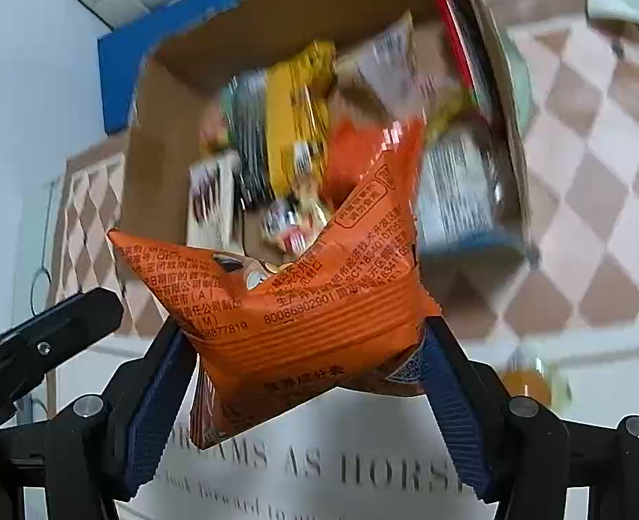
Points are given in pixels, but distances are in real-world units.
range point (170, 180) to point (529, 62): 37 cm
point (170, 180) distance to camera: 42 cm
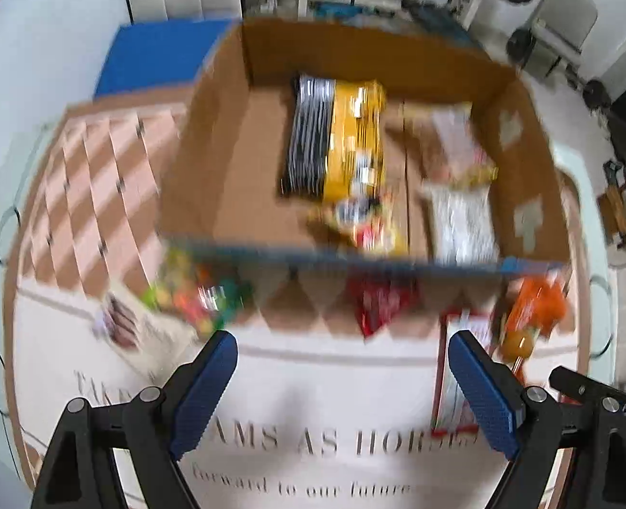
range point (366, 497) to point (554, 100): 226 cm
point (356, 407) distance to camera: 24 cm
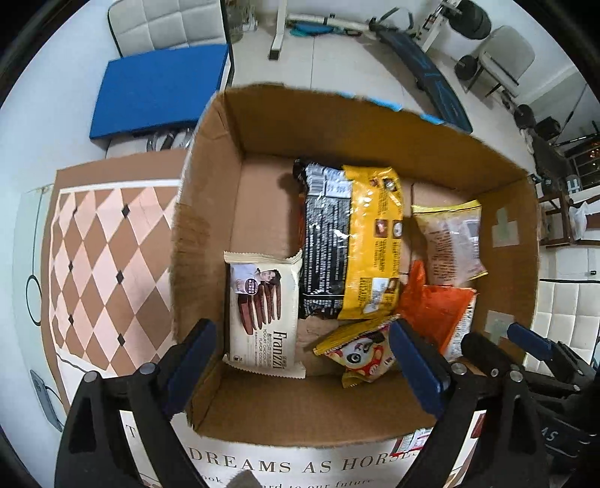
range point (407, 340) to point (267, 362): 13 cm
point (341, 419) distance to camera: 14 cm
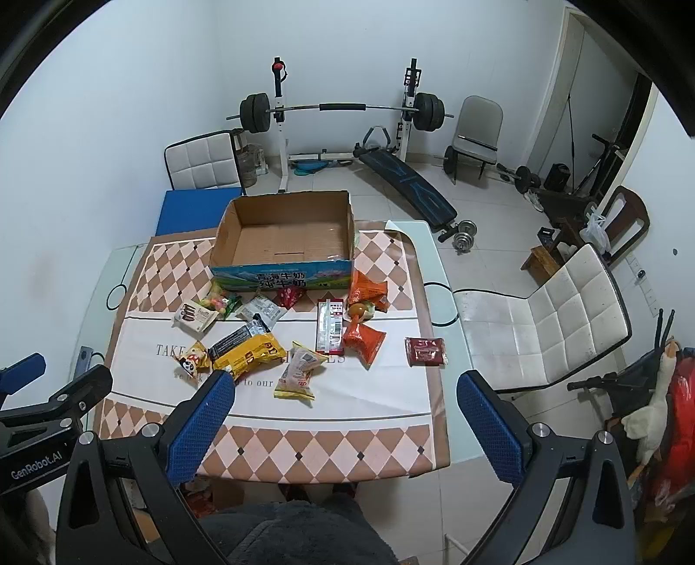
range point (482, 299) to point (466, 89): 179 cm
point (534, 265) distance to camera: 150 cm
